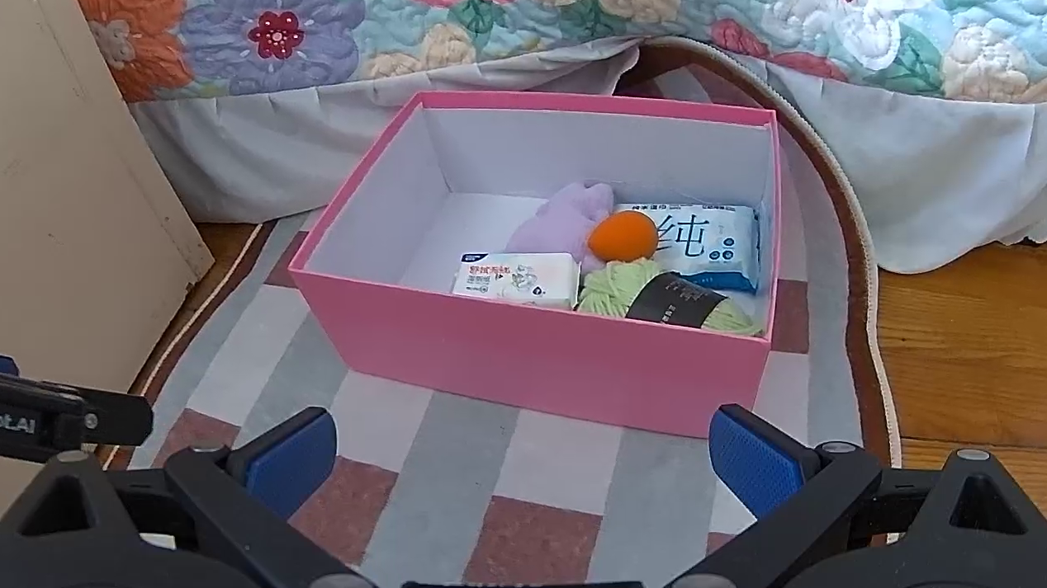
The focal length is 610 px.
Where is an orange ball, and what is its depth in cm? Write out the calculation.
Pixel: (623, 232)
Endpoints: (587, 236), (659, 236)
Size in the image = 659 − 587 = 72 px
True size ≈ 5.0 cm
Depth = focal length × true size / size in the image = 610 × 5.0 / 72 = 42.4 cm
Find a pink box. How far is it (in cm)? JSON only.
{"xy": [524, 355], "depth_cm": 34.3}
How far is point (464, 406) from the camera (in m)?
0.403
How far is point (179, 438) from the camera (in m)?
0.411
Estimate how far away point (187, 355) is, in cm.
47.0
